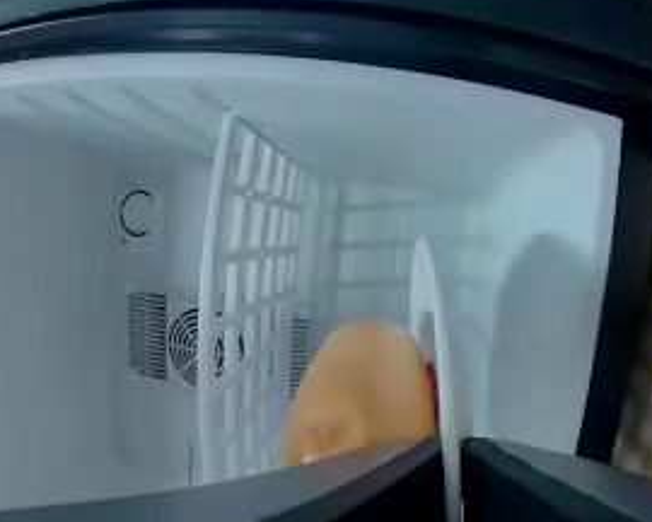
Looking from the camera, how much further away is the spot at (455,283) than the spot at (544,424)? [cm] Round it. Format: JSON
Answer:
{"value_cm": 18}
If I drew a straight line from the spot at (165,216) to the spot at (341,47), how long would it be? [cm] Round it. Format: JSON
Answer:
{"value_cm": 31}
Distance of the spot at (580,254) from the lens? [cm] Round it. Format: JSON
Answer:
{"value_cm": 13}
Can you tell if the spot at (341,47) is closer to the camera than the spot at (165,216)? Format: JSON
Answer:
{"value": true}
